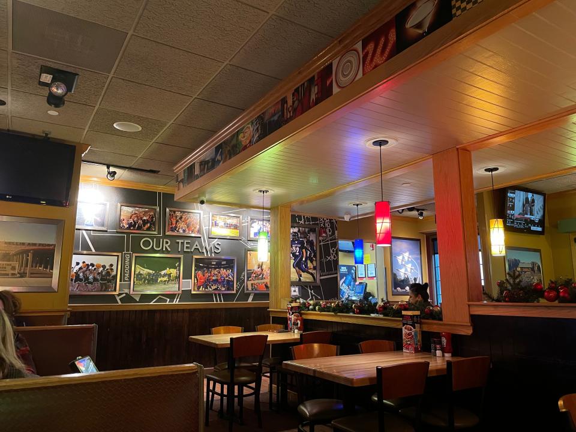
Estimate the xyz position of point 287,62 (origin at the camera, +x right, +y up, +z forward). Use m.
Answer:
(0.00, 1.27, 3.38)

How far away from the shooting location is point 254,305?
7.55 m

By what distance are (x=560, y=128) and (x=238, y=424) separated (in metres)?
4.17

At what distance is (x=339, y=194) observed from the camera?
5887mm

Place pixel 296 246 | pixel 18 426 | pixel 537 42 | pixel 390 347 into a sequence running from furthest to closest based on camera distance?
pixel 296 246, pixel 390 347, pixel 537 42, pixel 18 426

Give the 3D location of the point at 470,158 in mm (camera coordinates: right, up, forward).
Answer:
(1691, 536, 3787)

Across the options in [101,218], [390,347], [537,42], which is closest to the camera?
[537,42]

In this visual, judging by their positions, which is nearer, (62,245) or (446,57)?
(446,57)

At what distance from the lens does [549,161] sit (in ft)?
14.4

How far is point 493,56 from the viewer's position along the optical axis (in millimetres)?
2309

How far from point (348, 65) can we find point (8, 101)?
340 centimetres

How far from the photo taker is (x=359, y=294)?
28.8ft

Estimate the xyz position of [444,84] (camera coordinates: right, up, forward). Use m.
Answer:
(1.01, 0.85, 2.62)

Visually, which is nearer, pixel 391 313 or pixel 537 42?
pixel 537 42

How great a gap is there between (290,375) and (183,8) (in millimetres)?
4236

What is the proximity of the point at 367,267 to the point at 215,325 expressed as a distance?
3.63 meters

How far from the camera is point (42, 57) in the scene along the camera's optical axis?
131 inches

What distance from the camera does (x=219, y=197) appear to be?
587cm

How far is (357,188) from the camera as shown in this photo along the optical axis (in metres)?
5.60

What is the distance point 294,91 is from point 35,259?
3.63m

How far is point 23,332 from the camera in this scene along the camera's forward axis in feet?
11.9

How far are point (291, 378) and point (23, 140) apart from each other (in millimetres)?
4179

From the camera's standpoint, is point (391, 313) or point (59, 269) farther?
point (59, 269)
